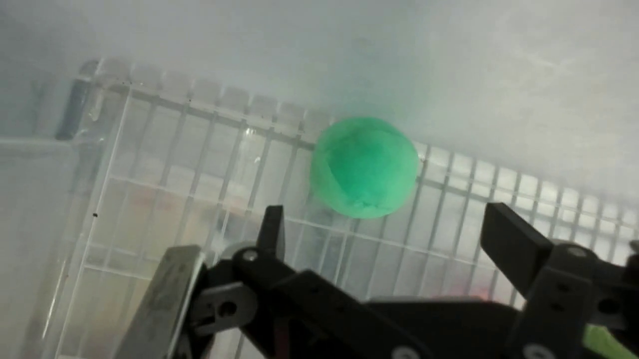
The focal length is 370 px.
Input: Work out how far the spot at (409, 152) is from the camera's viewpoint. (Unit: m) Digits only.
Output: 0.212
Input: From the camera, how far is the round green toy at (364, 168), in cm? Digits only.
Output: 20.0
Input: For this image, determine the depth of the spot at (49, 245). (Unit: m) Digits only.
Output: 0.237
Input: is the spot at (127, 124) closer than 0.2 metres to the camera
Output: no
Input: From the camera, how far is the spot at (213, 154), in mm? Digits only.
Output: 255
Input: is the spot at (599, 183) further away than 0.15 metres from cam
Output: yes
